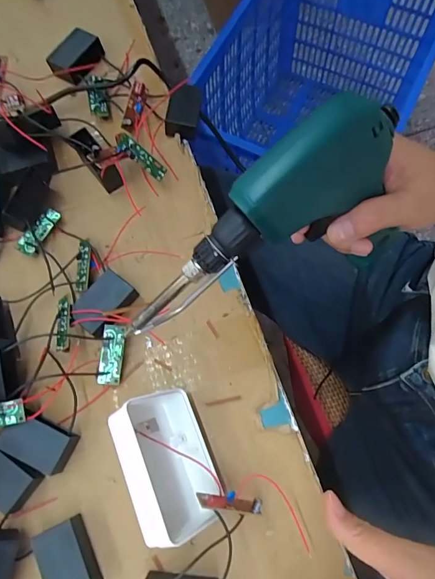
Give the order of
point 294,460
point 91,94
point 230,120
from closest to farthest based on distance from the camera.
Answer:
point 294,460
point 91,94
point 230,120

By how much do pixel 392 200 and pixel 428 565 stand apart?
213mm

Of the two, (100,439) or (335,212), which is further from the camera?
(100,439)

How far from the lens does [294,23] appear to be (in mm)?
1180

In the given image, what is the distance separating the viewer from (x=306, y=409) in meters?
0.57

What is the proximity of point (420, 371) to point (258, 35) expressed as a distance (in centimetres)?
104.3

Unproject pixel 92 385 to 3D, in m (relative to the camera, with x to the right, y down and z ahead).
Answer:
(-0.096, 0.076, 0.293)

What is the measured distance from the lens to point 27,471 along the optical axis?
0.26 metres

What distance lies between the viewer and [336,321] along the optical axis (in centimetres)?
47.4

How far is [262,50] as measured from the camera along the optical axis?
1130 mm

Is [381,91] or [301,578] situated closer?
[301,578]

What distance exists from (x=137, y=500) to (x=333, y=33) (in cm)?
136.8

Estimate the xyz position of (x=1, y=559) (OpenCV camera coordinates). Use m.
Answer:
(-0.140, 0.177, 0.239)

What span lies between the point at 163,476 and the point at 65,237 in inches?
8.26

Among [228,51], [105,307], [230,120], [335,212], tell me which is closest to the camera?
[335,212]

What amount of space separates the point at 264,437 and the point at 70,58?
15.30 inches

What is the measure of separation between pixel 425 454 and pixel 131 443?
281 mm

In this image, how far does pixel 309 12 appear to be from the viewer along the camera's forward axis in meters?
1.16

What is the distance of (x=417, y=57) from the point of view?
108.4 cm

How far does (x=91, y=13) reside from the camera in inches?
16.30

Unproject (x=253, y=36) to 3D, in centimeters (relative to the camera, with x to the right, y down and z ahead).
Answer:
(9.7, -65.2, 104.6)

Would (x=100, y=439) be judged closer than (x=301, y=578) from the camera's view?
No

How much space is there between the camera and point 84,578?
0.24 metres
